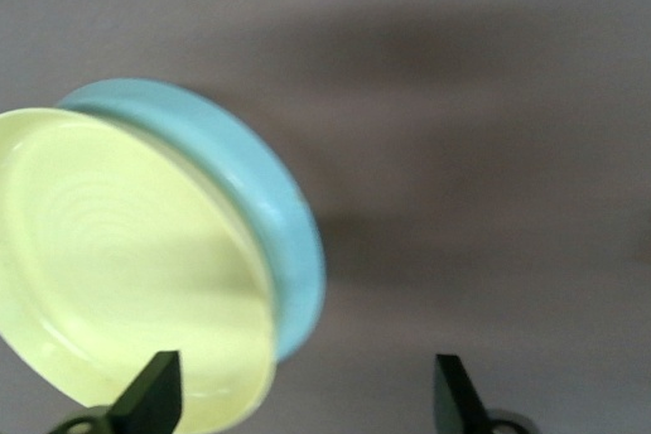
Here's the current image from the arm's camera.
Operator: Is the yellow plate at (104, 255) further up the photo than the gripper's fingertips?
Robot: Yes.
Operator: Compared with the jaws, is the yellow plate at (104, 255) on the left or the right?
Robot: Left.
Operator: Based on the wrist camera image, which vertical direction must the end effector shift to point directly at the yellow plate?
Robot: Up.
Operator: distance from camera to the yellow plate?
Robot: 23.3cm.
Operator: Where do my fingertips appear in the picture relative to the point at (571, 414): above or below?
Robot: Above.
